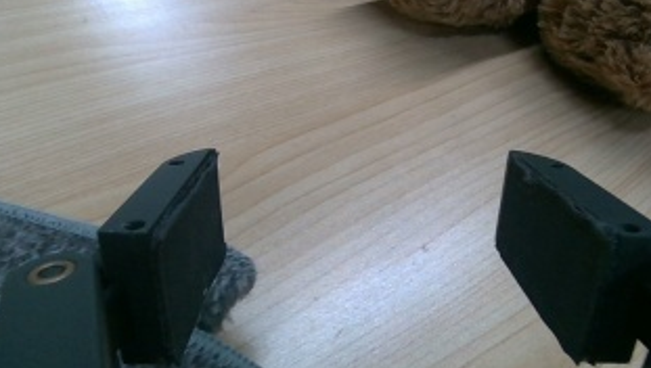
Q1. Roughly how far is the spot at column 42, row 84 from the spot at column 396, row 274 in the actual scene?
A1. About 18.7cm.

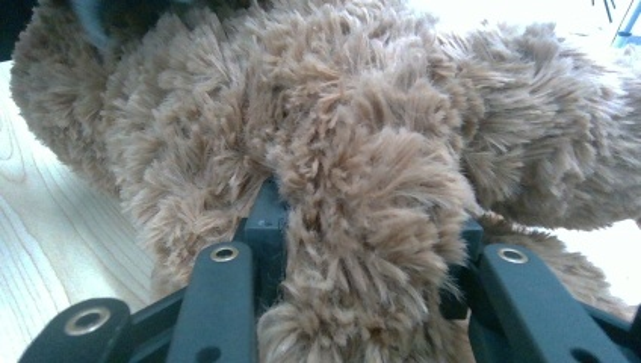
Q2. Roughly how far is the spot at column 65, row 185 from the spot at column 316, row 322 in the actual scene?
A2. About 22.1cm.

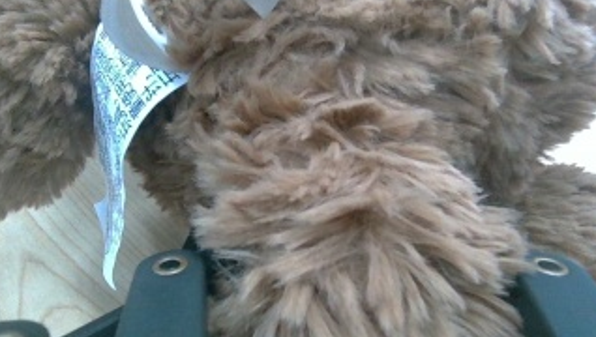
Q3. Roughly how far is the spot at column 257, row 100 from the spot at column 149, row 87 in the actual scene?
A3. About 2.5cm.

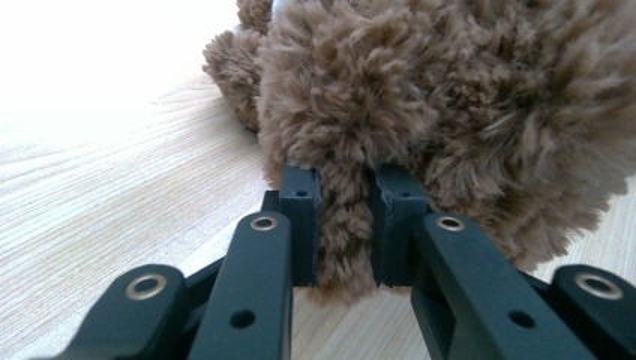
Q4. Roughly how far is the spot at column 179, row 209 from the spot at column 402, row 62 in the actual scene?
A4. About 14.0cm.

